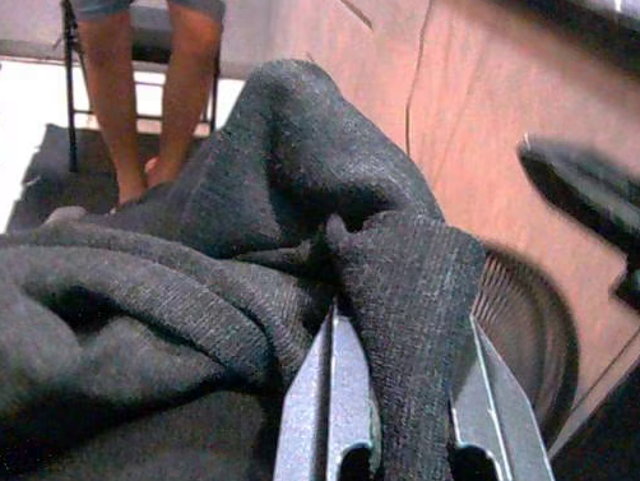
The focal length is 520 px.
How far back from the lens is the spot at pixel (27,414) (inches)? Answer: 3.6 inches
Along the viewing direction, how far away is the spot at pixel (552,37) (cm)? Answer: 71.7 centimeters
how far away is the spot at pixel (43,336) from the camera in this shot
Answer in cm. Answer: 9.2 centimeters
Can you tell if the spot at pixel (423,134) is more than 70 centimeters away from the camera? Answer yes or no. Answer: Yes
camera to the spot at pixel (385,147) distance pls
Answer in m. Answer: 0.109 meters
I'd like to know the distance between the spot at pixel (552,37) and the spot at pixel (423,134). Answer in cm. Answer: 33.0 centimeters
